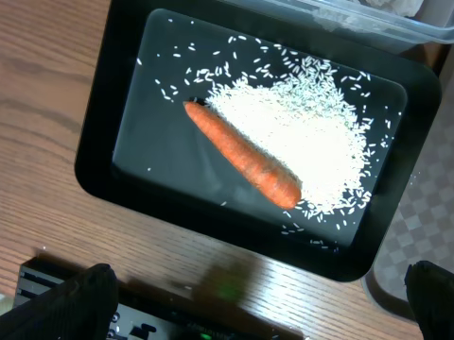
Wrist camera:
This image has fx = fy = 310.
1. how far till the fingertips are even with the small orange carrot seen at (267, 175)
approximately 0.168 m
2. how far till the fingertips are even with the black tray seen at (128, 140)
approximately 0.211 m
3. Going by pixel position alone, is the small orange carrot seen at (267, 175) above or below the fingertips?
above
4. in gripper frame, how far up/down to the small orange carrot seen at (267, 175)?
down by 0.049 m
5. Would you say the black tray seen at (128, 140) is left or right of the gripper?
left
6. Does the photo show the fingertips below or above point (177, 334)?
above
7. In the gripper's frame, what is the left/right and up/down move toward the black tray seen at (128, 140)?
left by 0.128 m, down by 0.033 m
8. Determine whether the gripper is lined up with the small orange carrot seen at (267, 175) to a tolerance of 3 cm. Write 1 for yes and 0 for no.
0
